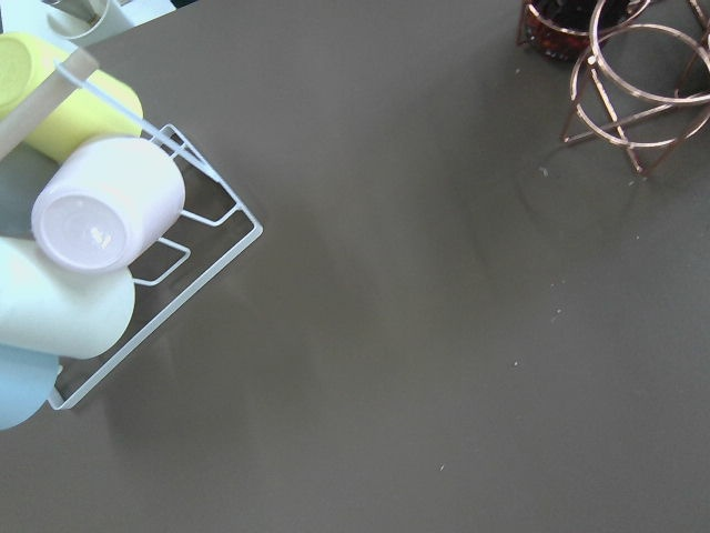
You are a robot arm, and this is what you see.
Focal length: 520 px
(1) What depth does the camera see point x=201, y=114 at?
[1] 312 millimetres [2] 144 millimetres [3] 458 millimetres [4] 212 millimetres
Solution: [3] 458 millimetres
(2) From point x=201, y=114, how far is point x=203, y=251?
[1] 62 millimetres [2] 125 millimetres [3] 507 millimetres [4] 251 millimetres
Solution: [2] 125 millimetres
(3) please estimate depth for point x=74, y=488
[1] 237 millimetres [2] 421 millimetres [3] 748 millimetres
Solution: [2] 421 millimetres
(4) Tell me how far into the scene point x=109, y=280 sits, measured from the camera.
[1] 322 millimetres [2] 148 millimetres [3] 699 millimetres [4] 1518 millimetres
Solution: [1] 322 millimetres
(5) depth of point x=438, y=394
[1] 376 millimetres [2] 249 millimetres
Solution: [1] 376 millimetres
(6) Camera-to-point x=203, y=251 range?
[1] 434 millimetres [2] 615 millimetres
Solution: [1] 434 millimetres
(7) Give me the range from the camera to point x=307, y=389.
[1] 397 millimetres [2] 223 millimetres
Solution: [1] 397 millimetres
